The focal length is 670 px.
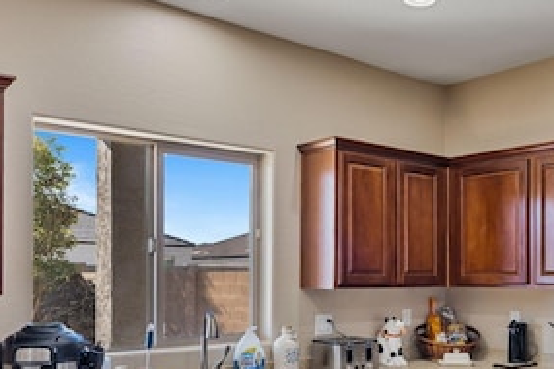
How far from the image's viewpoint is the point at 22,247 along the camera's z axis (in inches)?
120

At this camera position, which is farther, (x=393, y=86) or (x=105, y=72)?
(x=393, y=86)

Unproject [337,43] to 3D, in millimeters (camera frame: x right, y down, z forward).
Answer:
(363, -796, 3996)

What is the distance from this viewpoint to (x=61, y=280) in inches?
128

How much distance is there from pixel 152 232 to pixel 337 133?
129cm

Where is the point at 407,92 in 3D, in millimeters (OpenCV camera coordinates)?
(878, -612, 4535)

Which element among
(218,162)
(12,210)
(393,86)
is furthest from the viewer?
(393,86)

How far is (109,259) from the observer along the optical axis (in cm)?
338

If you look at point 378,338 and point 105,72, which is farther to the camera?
point 378,338

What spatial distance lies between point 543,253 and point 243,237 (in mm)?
1670

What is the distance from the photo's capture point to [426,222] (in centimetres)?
404

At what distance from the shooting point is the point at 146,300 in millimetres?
3448

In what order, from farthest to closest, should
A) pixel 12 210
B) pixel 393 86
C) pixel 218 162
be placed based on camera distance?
pixel 393 86 → pixel 218 162 → pixel 12 210

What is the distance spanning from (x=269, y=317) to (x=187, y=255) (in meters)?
0.56

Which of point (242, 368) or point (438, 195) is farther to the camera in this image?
point (438, 195)

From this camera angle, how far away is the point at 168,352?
339 cm

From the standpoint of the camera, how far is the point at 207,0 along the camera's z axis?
11.4 ft

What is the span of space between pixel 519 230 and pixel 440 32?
1.19 metres

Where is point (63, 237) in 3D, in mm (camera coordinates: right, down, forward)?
(-943, 257, 3275)

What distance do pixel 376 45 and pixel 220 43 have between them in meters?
0.89

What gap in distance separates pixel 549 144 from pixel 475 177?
0.55m

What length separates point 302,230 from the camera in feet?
12.8

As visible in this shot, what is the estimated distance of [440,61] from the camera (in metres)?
4.20
